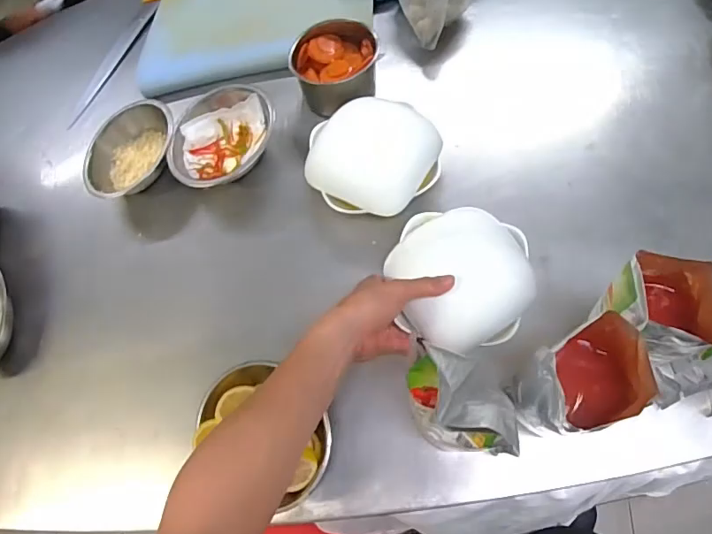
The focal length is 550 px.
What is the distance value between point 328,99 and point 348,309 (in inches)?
14.00

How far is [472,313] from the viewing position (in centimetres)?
56.2

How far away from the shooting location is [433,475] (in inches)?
22.57

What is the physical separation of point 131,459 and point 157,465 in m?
0.04

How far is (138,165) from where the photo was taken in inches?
30.38

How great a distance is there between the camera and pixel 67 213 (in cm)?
76.9

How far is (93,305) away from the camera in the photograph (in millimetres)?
701

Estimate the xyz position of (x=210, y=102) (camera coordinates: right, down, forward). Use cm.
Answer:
(-20.6, -22.0, 69.7)

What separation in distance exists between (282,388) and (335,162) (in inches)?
12.20

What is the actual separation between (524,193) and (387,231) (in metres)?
0.19

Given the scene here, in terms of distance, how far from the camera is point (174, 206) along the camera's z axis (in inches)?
29.09

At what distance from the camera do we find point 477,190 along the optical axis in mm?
696

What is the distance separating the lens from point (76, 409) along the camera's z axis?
656 mm

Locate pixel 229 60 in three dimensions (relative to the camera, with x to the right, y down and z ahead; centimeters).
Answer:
(-21.1, -31.4, 78.3)

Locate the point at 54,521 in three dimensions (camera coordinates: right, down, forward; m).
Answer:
(-0.458, 0.318, 0.627)

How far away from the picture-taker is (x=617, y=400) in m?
0.42
